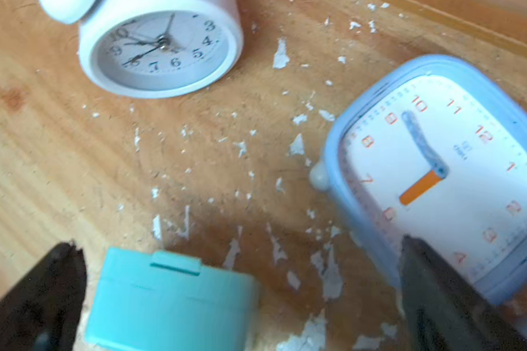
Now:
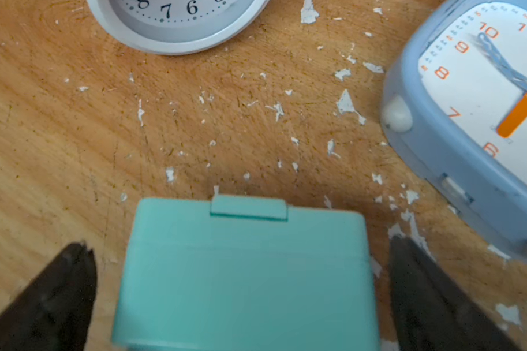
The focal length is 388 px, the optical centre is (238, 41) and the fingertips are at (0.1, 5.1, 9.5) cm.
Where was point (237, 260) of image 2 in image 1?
[163, 299]
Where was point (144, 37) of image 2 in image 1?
[133, 89]
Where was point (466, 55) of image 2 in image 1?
[393, 126]
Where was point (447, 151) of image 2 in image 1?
[348, 215]
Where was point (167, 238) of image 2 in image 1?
[121, 276]
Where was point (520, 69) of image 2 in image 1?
[435, 146]
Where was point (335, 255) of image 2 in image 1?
[225, 305]
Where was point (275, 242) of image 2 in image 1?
[188, 289]
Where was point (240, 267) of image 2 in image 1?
[164, 304]
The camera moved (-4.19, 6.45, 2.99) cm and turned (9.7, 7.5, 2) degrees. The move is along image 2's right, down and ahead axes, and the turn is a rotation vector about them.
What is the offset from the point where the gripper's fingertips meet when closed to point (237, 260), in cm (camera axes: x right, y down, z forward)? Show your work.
In image 1: (163, 299)
Lens distortion: small, but non-square pixels can throw off triangulation
Estimated depth ≈ 9.3 cm
Right of the camera ≈ 0.0 cm
Down from the camera ≈ 4.9 cm
Offset = (right, down, depth) - fingertips = (0.0, 4.9, 9.3) - (0.1, 5.1, 9.5) = (-0.1, -0.2, -0.2) cm
Between the fingers? yes
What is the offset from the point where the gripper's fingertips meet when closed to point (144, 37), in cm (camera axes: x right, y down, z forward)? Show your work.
In image 1: (133, 89)
Lens distortion: small
With the camera's turn undone = (133, 89) rotated by (-9.7, -7.5, -2) degrees = (74, 167)
Parallax in y = 167 - 37 = 130 px
Pixels from centre = 167 - 41 = 126 px
Depth = (focal length × move down - pixels from centre × move ahead) / parallax = (388 × 6.45 - 126 × 2.99) / 130 = (2502.6 - 376.74) / 130 = 2125.86 / 130 = 16.4 cm
Right of the camera = (x - centre x) × depth / focal length = (144 - 238) × 16.4 / 388 = -4.0 cm
Down from the camera = (y - centre y) × depth / focal length = (37 - 41) × 16.4 / 388 = -0.2 cm
Offset = (right, down, depth) - fingertips = (-4.0, -0.2, 16.4) - (0.1, 5.1, 9.5) = (-4.1, -5.3, 6.9) cm
Between the fingers? no
